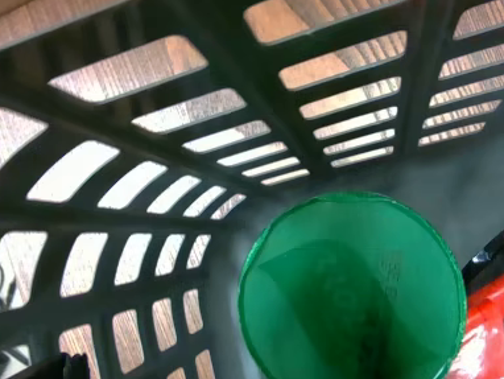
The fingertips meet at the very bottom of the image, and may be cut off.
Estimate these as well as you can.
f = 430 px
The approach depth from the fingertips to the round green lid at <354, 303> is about thirty-four millimetres.
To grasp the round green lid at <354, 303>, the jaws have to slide right.
